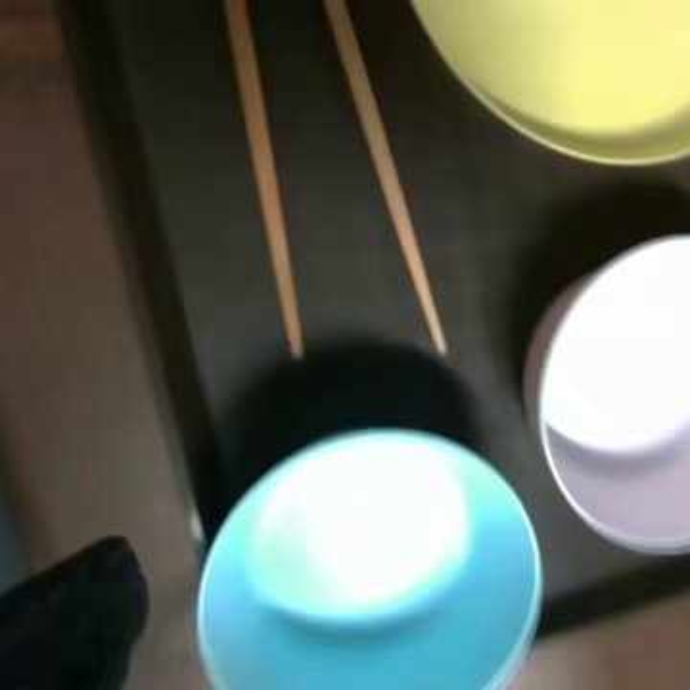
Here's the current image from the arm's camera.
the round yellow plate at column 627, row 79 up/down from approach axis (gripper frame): up 6 cm
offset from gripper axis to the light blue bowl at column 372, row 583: left 3 cm, down 13 cm
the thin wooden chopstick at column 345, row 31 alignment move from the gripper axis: left 3 cm, up 8 cm
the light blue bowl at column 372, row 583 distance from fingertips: 18 cm
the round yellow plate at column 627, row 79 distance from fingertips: 23 cm
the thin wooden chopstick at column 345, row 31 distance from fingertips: 21 cm
